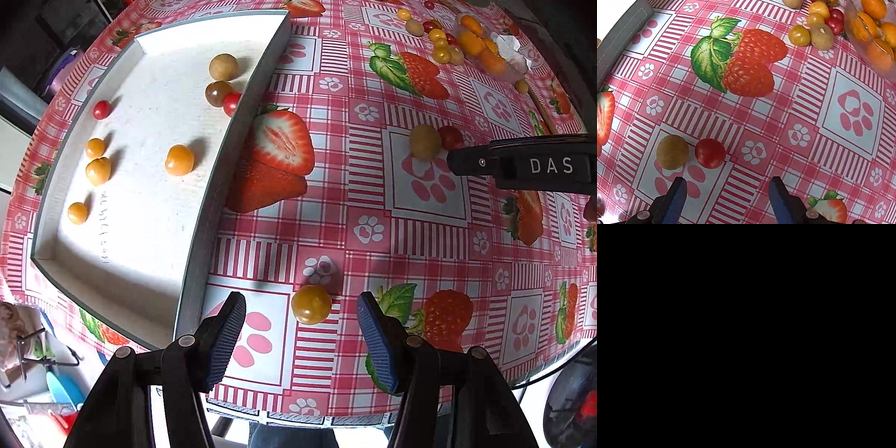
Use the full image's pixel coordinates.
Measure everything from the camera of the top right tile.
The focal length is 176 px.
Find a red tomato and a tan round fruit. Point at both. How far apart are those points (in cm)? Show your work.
Red tomato: pixel (710, 153), depth ≈ 12.4 cm
Tan round fruit: pixel (672, 152), depth ≈ 12.3 cm
Difference across the image ≈ 2.8 cm
Depth difference = 12.4 - 12.3 = 0.1 cm
Distance = √(difference across the image² + depth difference²) = √(2.8² + 0.1²) = 2.8 cm
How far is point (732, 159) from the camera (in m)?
0.138
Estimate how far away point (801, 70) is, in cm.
14.1
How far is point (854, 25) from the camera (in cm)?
11.0
